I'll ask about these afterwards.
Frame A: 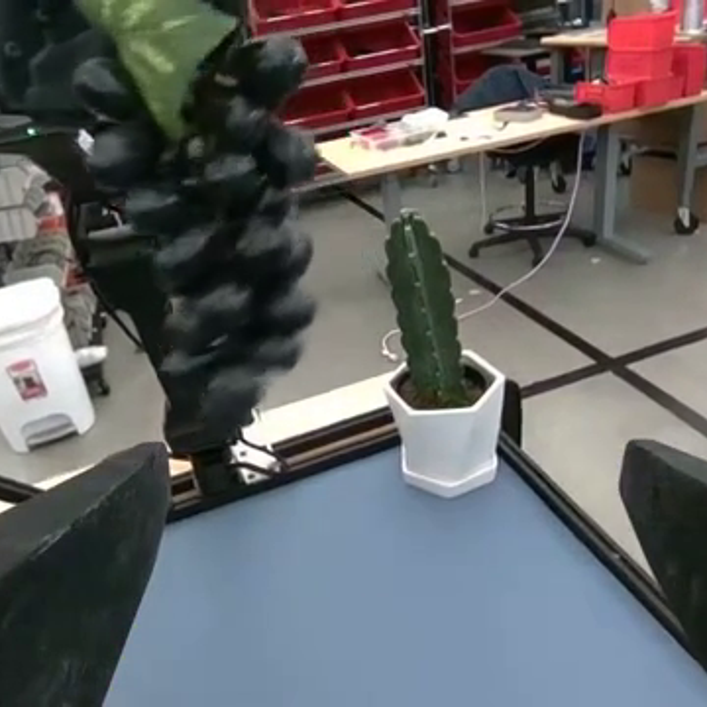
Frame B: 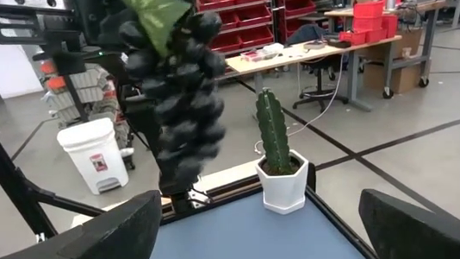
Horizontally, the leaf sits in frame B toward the left.
